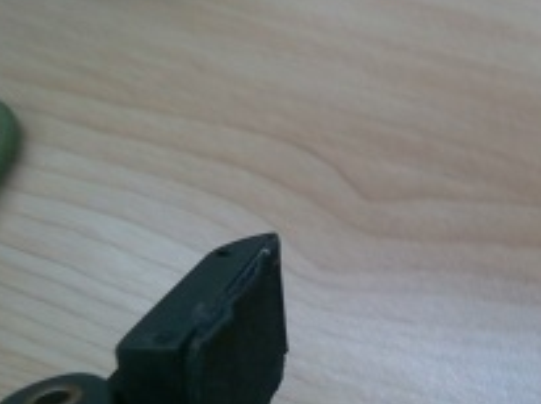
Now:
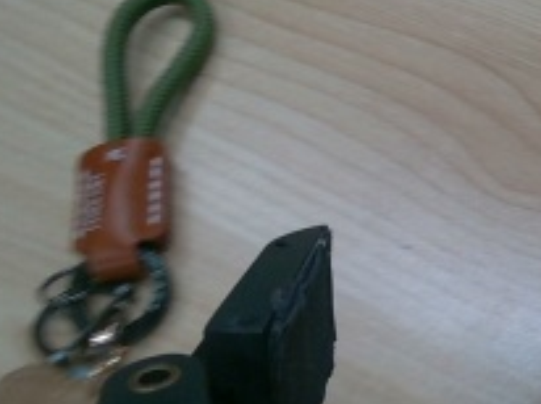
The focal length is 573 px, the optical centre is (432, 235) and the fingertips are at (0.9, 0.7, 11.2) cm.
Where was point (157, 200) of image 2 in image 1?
out of view
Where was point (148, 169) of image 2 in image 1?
out of view
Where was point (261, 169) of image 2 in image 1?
[63, 280]
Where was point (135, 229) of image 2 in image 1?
out of view
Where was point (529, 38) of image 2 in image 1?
[345, 115]
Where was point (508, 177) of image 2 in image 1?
[324, 258]
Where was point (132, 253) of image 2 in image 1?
out of view
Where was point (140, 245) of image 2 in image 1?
out of view
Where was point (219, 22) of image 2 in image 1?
[25, 130]
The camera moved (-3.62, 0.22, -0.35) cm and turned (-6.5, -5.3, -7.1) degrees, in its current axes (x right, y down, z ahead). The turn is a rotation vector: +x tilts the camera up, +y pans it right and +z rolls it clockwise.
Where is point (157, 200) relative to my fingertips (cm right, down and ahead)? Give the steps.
Match in image 1: out of view, so can't triangulate
Depth by eye ≈ 15.7 cm
Right of the camera = (x - centre x) · depth / focal length = (157 - 432) · 15.7 / 573 = -7.5 cm
Down from the camera = (y - centre y) · depth / focal length = (200 - 235) · 15.7 / 573 = -1.0 cm
From the fingertips = (right, down, depth) - fingertips = (-7.5, -1.0, 15.7) - (0.9, 0.7, 11.2) = (-8.4, -1.7, 4.5) cm
Is that point where the fingertips would close? no
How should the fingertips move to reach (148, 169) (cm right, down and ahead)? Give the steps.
Match in image 1: out of view, so can't triangulate
Depth by eye ≈ 16.0 cm
Right of the camera = (x - centre x) · depth / focal length = (148 - 432) · 16.0 / 573 = -7.9 cm
Down from the camera = (y - centre y) · depth / focal length = (169 - 235) · 16.0 / 573 = -1.8 cm
From the fingertips = (right, down, depth) - fingertips = (-7.9, -1.8, 16.0) - (0.9, 0.7, 11.2) = (-8.8, -2.5, 4.8) cm
Is that point where the fingertips would close? no
